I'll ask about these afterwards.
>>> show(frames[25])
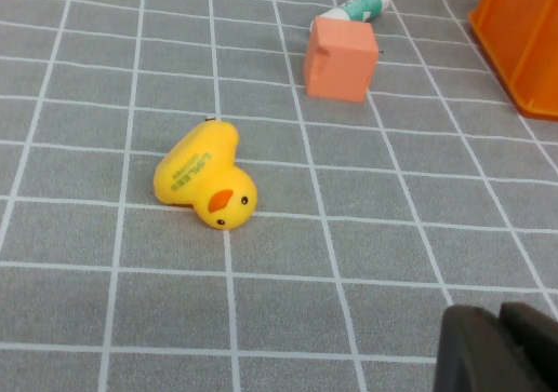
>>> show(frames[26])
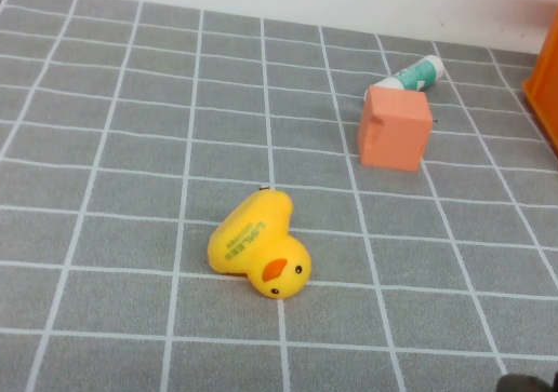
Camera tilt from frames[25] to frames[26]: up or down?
up

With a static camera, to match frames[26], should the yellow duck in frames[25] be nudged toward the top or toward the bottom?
toward the bottom

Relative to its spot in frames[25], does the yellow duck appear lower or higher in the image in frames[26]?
lower

